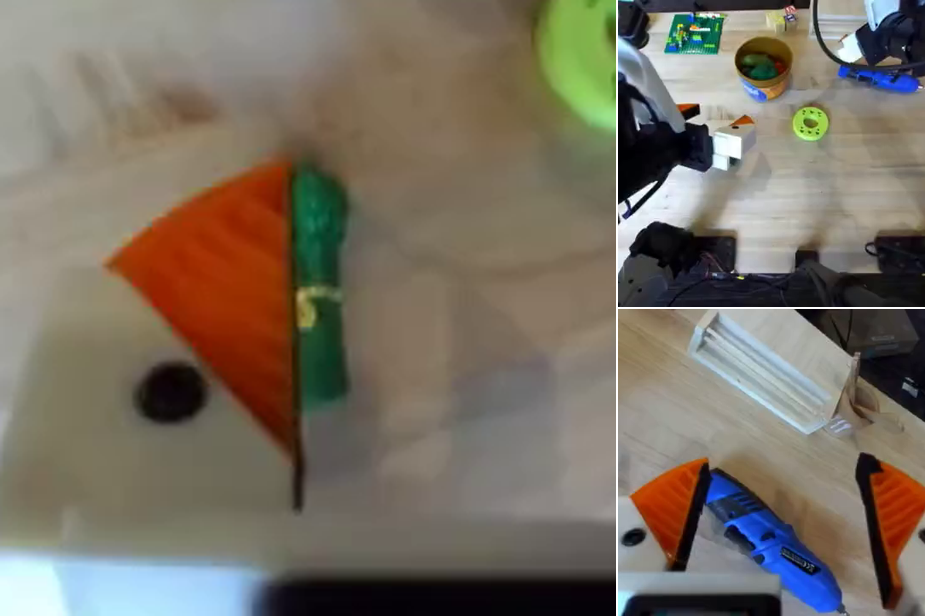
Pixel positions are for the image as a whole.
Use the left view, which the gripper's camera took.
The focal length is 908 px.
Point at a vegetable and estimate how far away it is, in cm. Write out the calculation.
Position in the image: (317, 283)
Edges: (319, 168), (319, 407)
Size in the image = 407 - 168 = 239 px
Real size ≈ 9.9 cm
Distance = focal length * real size / size in the image = 908 * 9.9 / 239 = 37.6 cm
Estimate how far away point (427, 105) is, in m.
0.424
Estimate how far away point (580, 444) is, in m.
0.378
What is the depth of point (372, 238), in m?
0.394
